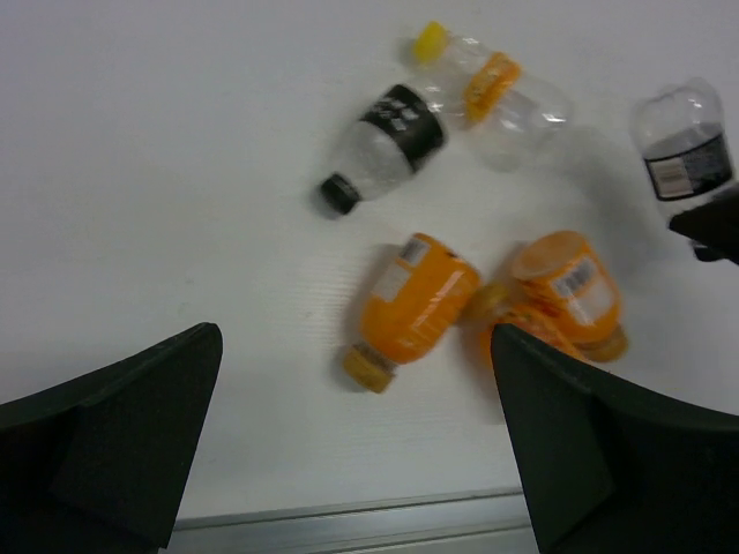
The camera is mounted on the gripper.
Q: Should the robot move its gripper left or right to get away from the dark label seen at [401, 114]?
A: Left.
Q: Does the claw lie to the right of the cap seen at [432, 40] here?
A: No.
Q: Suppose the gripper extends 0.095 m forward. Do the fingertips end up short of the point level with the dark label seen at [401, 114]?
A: Yes.
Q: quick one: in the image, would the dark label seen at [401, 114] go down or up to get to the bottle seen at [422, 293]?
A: Down.
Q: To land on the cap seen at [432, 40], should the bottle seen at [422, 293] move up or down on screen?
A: Up.
